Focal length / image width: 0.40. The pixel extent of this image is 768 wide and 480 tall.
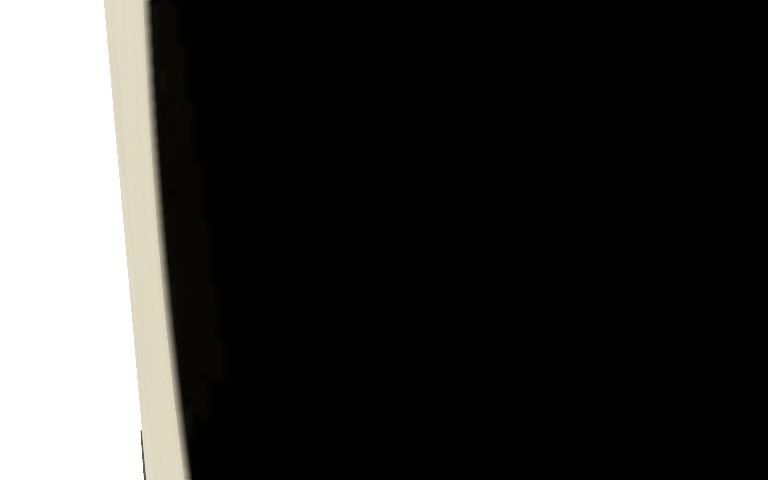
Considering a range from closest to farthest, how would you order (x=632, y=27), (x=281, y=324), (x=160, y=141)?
(x=632, y=27), (x=281, y=324), (x=160, y=141)

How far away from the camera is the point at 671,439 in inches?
2.51

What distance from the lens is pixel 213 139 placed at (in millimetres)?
345

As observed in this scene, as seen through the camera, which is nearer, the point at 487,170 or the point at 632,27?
the point at 632,27

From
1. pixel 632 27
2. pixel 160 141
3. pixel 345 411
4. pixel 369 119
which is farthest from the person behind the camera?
pixel 160 141

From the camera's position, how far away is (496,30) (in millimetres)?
86

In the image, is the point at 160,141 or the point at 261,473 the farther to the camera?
the point at 160,141

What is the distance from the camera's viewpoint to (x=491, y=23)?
0.087 m

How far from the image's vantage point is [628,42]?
0.065 m

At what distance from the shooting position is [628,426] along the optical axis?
69mm

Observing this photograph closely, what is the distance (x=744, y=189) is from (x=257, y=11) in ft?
0.874

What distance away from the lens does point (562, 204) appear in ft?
0.251

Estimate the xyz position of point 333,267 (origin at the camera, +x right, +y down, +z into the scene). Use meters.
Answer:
(-0.026, 0.014, 0.164)

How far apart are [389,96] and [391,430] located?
0.441ft

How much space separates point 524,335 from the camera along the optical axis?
0.086 meters

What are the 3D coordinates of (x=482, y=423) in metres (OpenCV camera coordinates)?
(0.030, 0.056, 0.099)

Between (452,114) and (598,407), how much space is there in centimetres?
8.6

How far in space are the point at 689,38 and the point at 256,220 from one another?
9.83 inches

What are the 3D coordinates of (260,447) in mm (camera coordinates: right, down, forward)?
(-110, 185, 288)

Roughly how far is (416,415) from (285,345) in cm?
12.9

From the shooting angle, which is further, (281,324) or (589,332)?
(281,324)

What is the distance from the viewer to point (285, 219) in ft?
0.681

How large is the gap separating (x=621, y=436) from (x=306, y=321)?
6.20 inches
